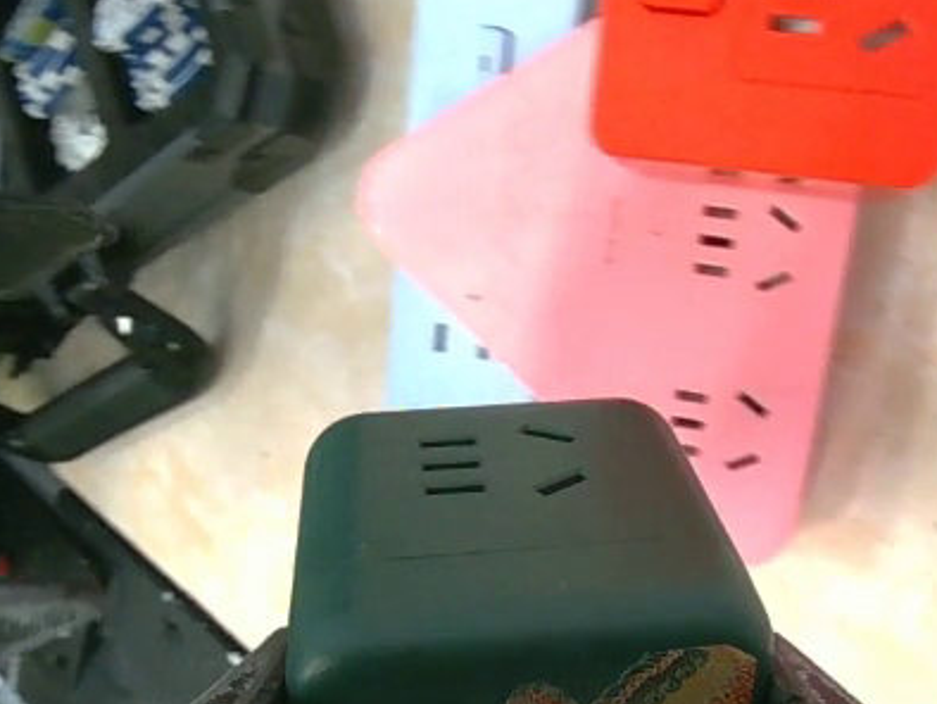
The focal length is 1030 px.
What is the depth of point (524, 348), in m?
0.247
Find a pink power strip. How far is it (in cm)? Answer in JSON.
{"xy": [636, 274], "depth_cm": 23.6}
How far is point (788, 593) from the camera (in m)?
0.275
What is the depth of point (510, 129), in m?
0.235
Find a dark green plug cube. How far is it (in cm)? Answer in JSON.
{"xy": [531, 636], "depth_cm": 11.2}
